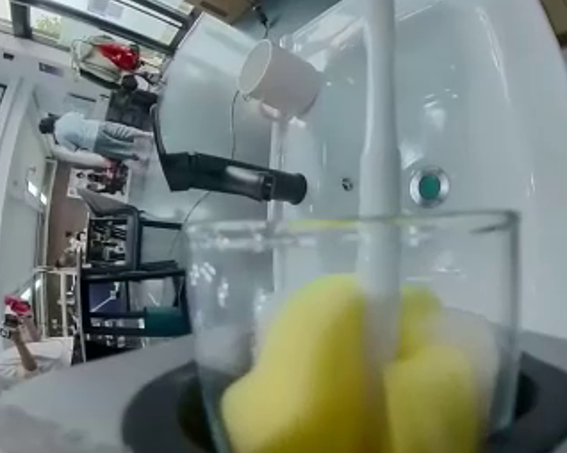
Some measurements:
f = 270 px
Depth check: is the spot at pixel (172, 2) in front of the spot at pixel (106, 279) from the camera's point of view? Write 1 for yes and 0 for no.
0
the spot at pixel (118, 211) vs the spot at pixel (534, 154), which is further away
the spot at pixel (118, 211)
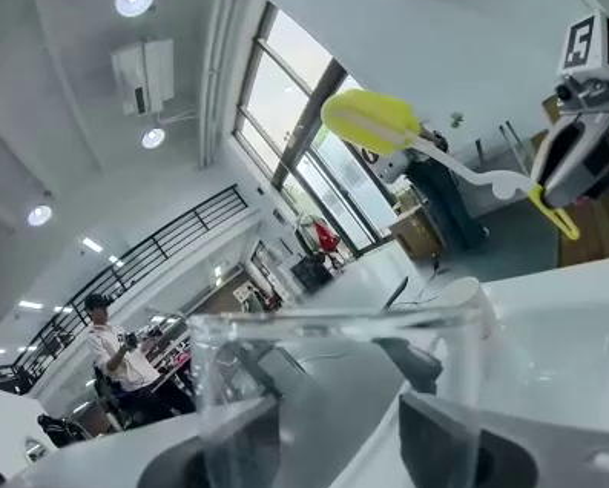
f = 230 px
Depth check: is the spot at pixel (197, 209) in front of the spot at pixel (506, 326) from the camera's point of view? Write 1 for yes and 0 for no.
0
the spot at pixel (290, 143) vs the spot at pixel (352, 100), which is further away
the spot at pixel (290, 143)
